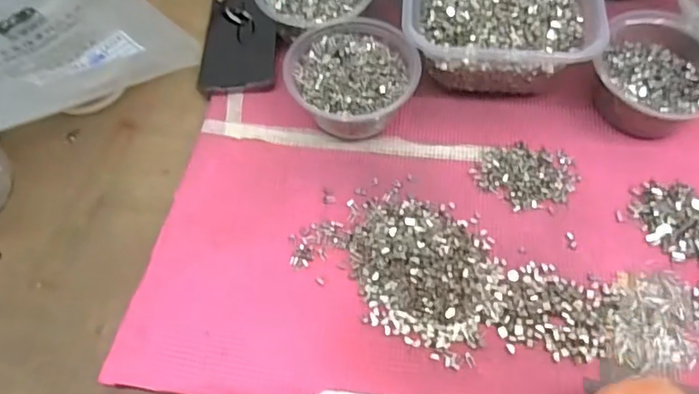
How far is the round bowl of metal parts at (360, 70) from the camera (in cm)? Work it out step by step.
Endpoints: (282, 75), (421, 75)
Physical size ≈ 12.7 cm
Apparent size = 421 - 282 = 139 px
Focal length ≈ 540 px
Depth = focal length · physical size / apparent size = 540 · 12.7 / 139 = 49.3 cm
